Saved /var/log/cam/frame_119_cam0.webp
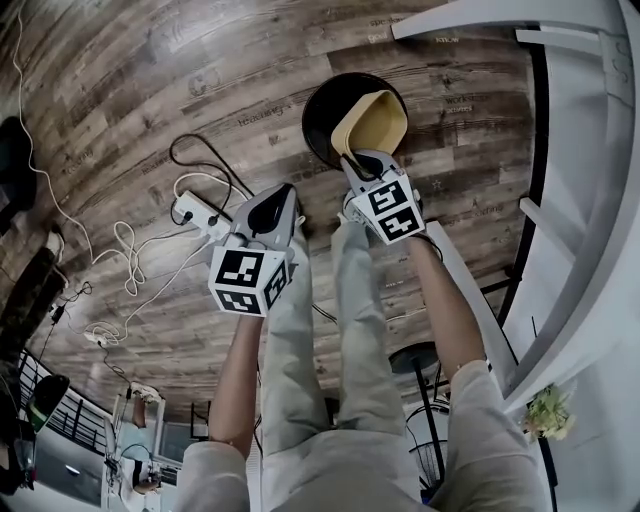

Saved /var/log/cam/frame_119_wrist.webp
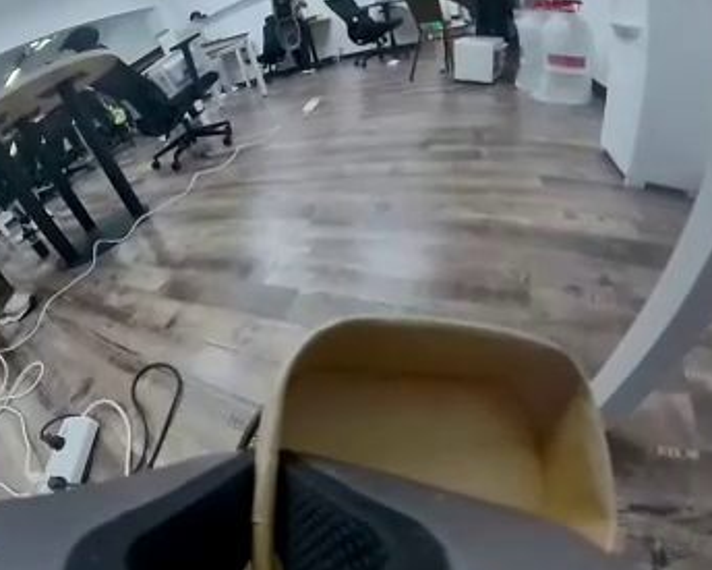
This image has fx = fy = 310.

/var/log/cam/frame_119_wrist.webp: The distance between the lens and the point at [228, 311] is 68 cm.
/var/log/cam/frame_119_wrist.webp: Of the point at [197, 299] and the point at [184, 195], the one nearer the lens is the point at [197, 299].
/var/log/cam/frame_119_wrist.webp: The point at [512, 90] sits 168 cm from the camera.
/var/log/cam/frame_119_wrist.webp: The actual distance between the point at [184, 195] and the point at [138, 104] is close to 75 cm.
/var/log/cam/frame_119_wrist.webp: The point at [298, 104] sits 225 cm from the camera.
